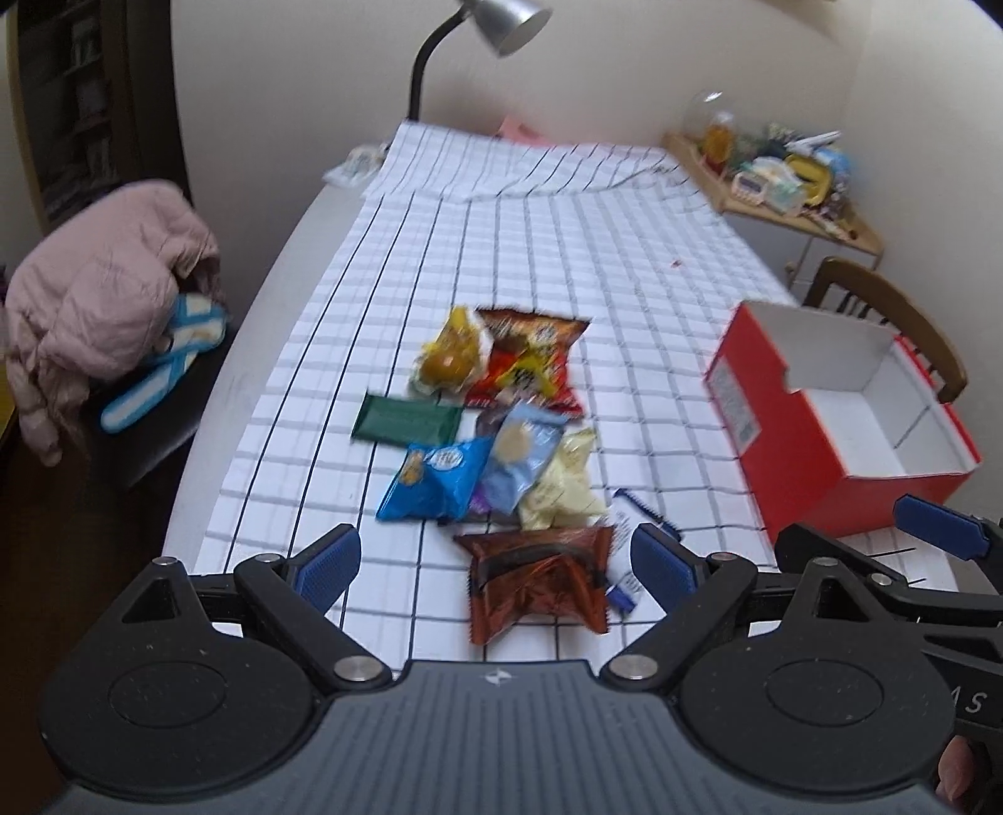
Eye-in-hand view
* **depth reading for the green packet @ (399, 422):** 38.4cm
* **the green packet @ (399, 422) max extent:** 8.5cm
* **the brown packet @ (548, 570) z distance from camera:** 26.3cm
